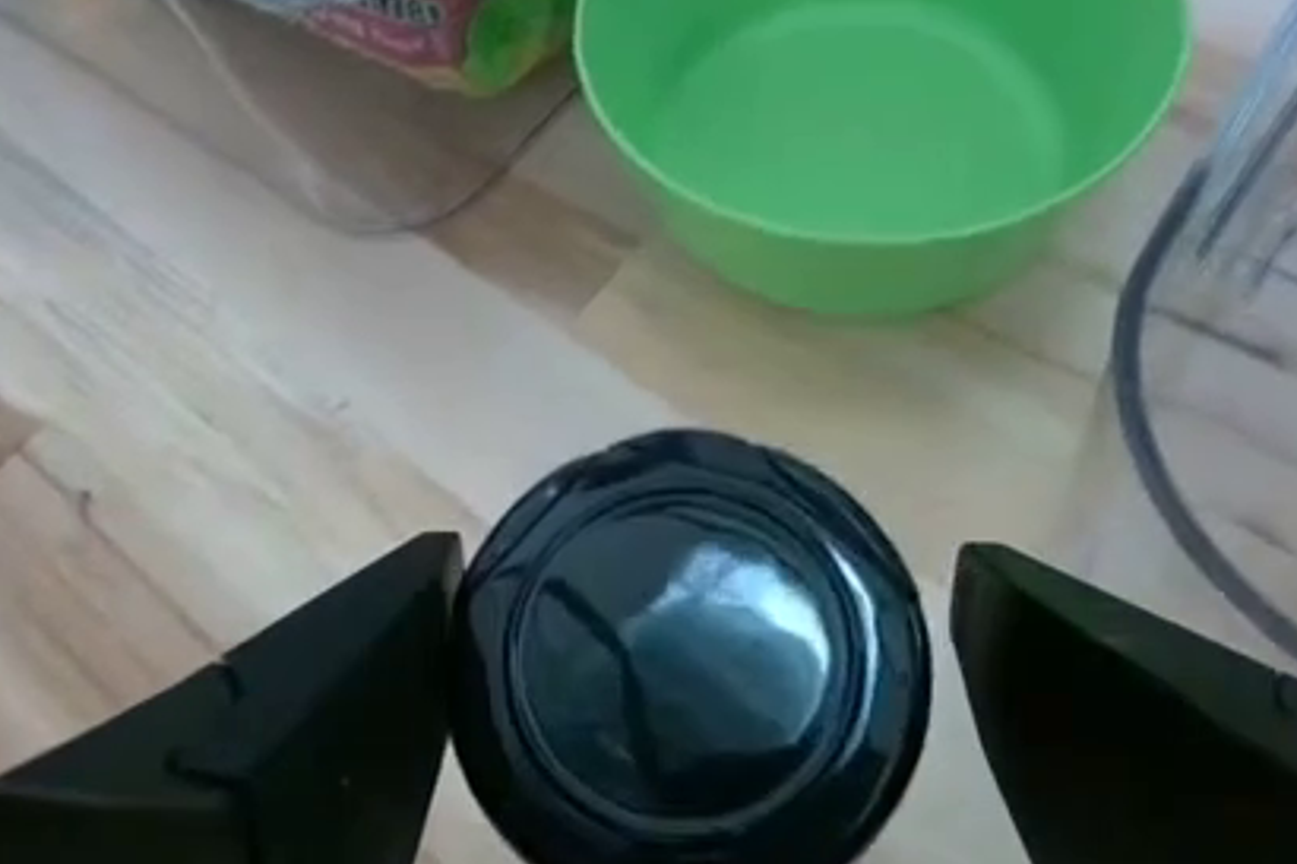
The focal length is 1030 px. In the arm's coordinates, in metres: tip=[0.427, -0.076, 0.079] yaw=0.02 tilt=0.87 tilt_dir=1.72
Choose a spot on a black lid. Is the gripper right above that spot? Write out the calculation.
Black lid: at (691, 628)
Going straight down, the gripper lands at: (717, 578)
Error right in the image ~ -0.002 m
Error up in the image ~ -0.010 m
Image right, in the arm's axes = (cos(yaw), sin(yaw)) = (cos(0.02), sin(0.02)) = (1.000, 0.020)
Image up, in the arm's axes = (-sin(yaw), cos(yaw)) = (-0.020, 1.000)
Move = error right * image right + error up * image up = -0.002 * (1.000, 0.020) + (-0.010) * (-0.020, 1.000) = (-0.002, -0.010) m
Target = tip + move = (0.427, -0.076) + (-0.002, -0.010) = (0.425, -0.086) m
Distance to move = sqrt((-0.002)**2 + (-0.010)**2) = 0.010 m
Lined up (within 0.02 m)? 0.010 < 0.02, so yes
